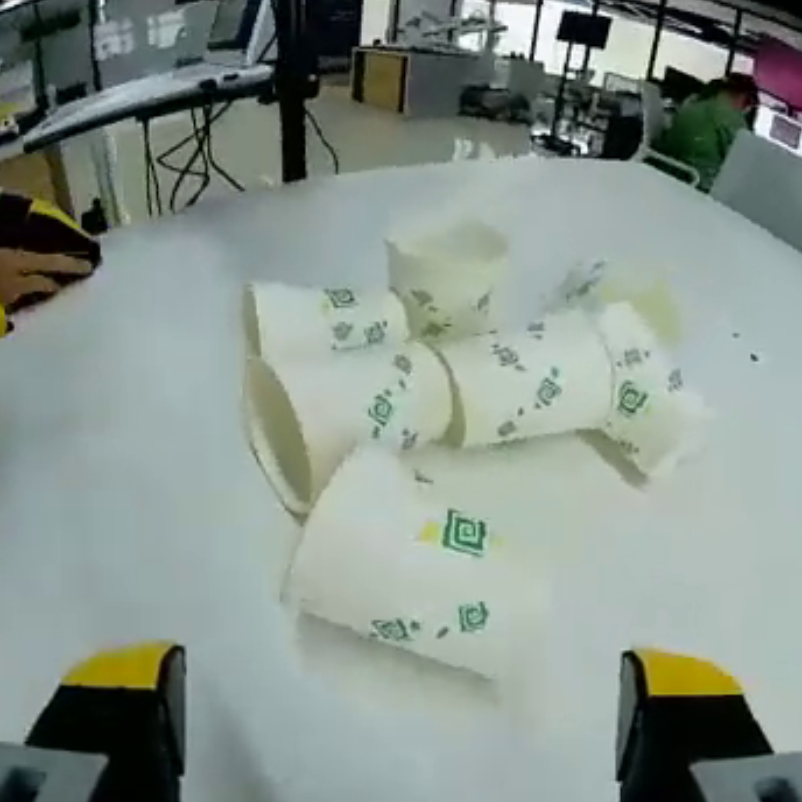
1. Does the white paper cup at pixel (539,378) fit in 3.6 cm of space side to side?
no
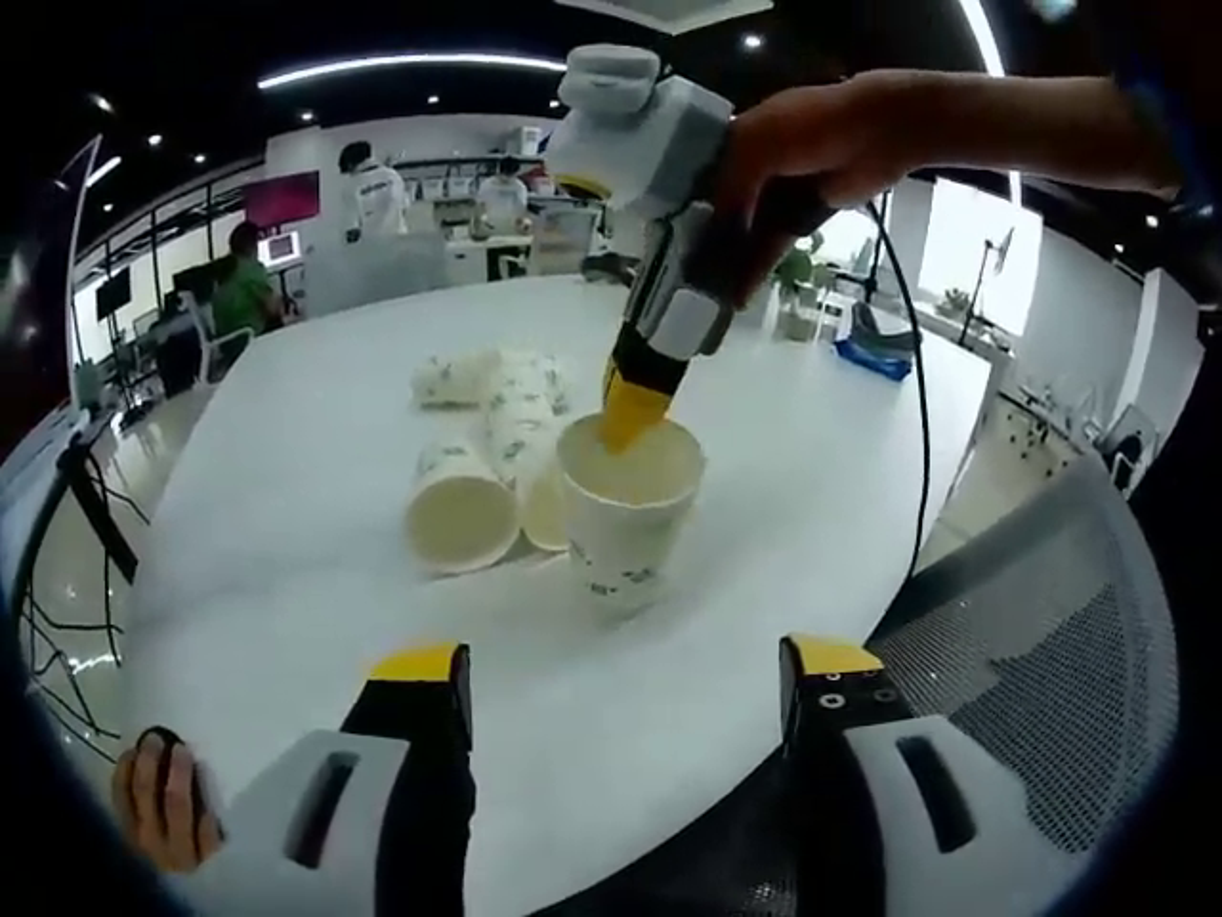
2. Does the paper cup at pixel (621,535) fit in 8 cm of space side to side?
yes
